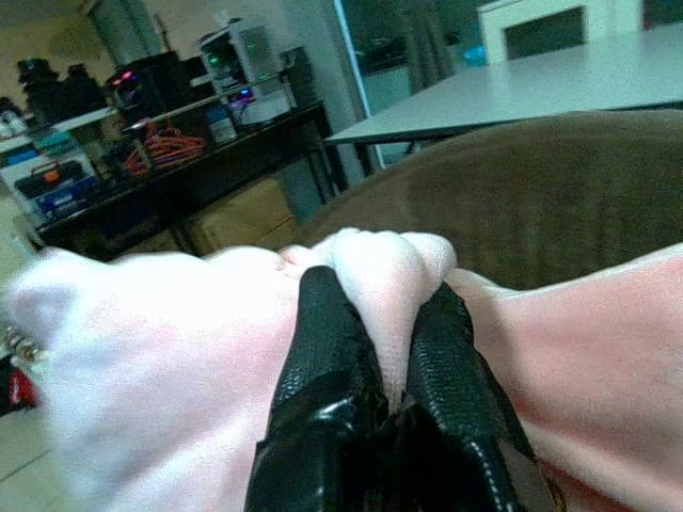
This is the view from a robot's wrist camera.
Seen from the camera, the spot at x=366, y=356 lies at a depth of 6.2 cm.
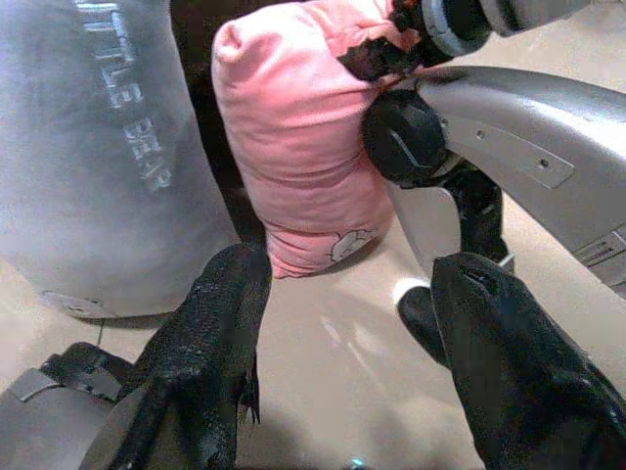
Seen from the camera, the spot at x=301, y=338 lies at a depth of 55.1 cm.
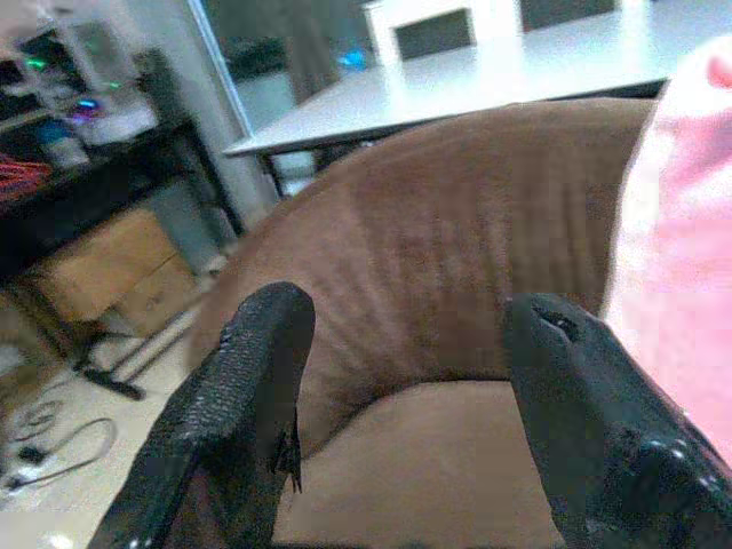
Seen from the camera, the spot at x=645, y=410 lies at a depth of 6.2 cm.
